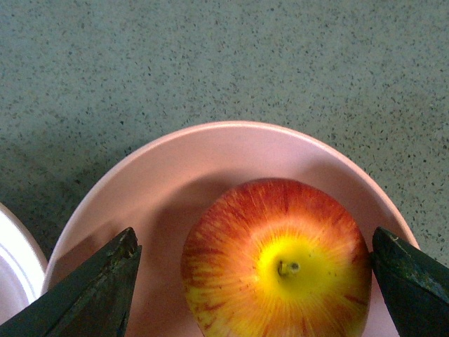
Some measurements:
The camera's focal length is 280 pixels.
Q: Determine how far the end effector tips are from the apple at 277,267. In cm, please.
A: 1.9 cm
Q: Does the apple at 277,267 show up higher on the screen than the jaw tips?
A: no
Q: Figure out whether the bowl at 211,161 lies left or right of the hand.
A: left
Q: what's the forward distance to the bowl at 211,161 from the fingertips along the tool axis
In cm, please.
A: 3.5 cm
